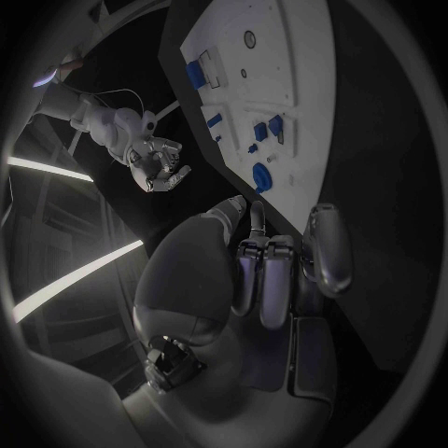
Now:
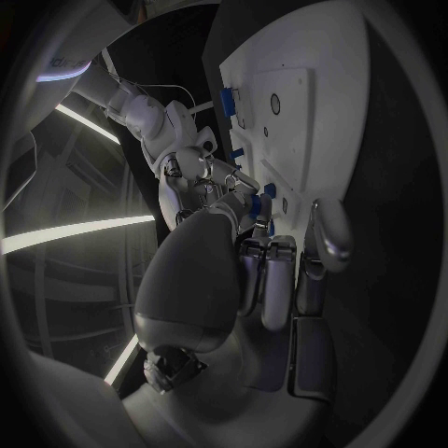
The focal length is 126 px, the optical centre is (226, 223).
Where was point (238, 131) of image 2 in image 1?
[211, 100]
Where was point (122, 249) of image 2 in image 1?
[118, 286]
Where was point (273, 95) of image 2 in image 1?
[246, 32]
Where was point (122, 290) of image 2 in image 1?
[129, 327]
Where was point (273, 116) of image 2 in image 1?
[249, 51]
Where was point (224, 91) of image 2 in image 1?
[190, 64]
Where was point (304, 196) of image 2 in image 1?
[299, 111]
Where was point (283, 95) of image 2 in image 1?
[256, 27]
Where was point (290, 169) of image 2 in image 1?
[278, 90]
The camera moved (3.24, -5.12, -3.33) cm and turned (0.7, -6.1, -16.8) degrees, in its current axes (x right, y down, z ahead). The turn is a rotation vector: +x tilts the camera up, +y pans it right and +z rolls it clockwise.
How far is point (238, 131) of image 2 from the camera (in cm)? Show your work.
Same point in image 1: (211, 100)
Lens distortion: too large to triangulate
Depth ≈ 31.5 cm
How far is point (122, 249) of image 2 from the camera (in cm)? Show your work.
Same point in image 1: (118, 286)
Lens distortion: too large to triangulate
Depth ≈ 202.3 cm
